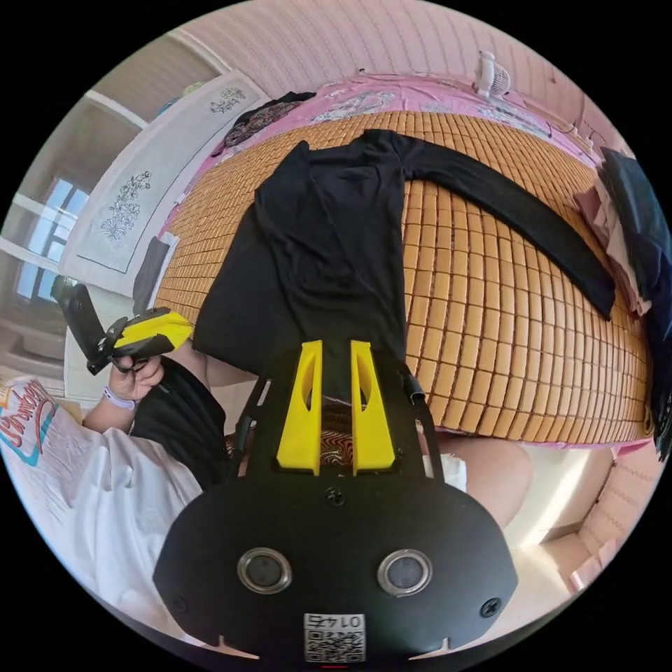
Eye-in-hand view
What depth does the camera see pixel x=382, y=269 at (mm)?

260

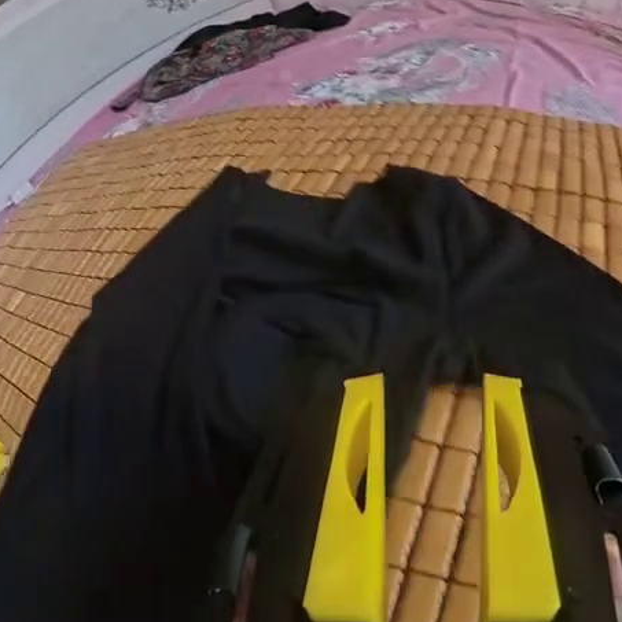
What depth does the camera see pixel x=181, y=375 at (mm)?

305

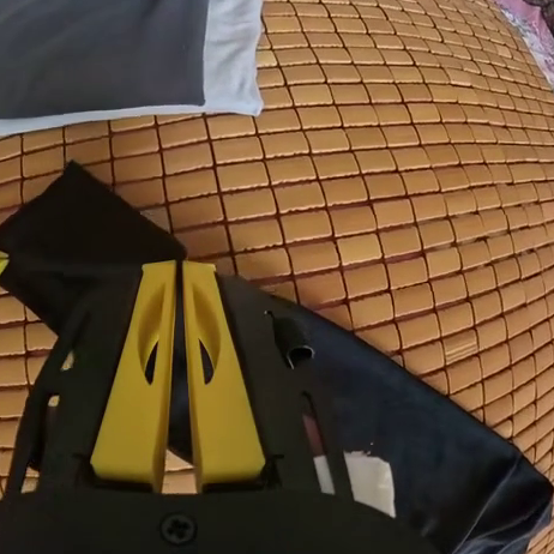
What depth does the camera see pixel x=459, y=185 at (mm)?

282

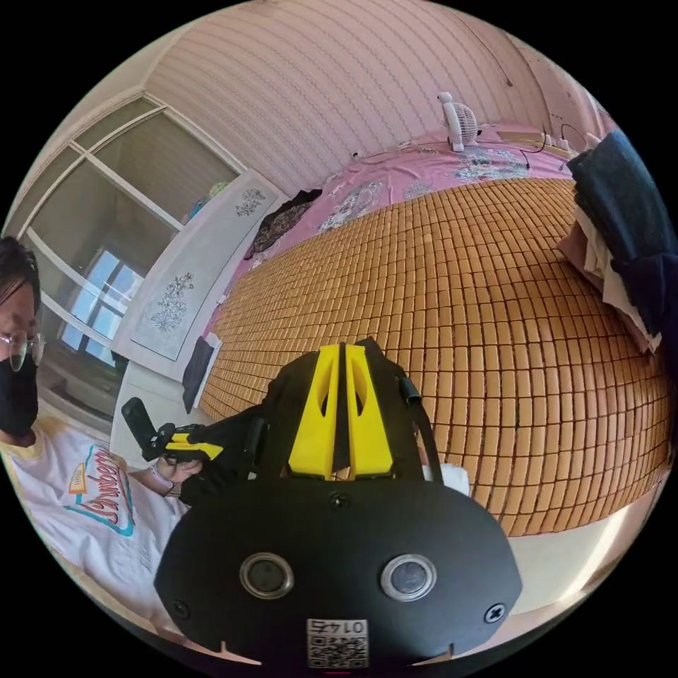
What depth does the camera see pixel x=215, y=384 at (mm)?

714

